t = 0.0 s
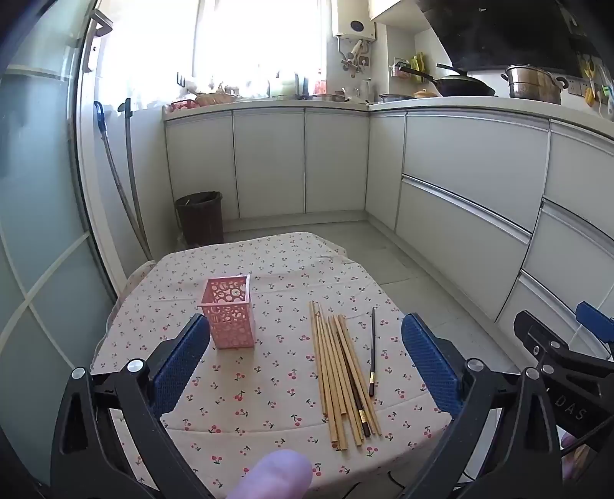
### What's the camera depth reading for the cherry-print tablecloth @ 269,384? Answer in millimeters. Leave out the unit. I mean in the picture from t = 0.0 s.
301

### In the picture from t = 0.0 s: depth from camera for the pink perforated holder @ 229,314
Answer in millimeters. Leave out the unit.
320

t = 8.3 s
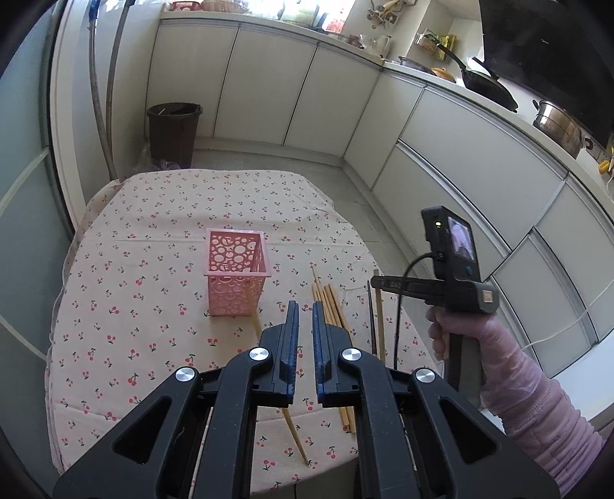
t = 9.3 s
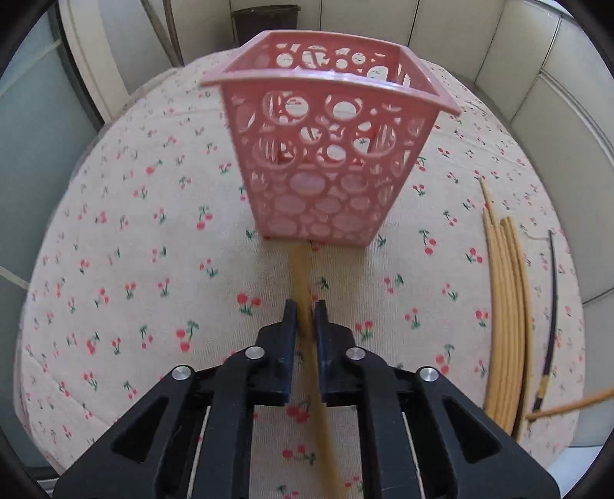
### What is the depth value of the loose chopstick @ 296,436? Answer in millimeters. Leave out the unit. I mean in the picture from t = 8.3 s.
225

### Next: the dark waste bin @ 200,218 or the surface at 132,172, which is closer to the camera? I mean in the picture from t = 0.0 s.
surface at 132,172

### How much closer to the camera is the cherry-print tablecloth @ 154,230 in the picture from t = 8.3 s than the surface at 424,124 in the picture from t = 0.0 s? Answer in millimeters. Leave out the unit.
435

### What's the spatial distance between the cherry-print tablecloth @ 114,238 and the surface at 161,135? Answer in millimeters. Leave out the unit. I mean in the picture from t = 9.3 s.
114

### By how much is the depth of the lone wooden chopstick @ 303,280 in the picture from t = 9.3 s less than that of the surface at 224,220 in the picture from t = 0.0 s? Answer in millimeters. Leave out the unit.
1234

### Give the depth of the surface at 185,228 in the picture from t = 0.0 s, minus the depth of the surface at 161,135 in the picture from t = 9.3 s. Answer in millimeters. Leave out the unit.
890

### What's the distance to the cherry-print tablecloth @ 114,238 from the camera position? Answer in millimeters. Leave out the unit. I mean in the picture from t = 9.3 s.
133

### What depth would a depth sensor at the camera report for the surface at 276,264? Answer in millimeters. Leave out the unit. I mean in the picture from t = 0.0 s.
583

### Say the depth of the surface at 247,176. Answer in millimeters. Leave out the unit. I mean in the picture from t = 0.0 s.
1269

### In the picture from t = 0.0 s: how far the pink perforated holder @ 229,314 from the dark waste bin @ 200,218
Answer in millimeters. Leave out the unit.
858

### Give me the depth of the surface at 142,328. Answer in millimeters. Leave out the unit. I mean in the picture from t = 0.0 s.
373

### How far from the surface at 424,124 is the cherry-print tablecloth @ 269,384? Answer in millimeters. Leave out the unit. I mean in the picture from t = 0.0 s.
1040

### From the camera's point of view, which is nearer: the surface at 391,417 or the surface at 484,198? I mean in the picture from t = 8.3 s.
surface at 391,417

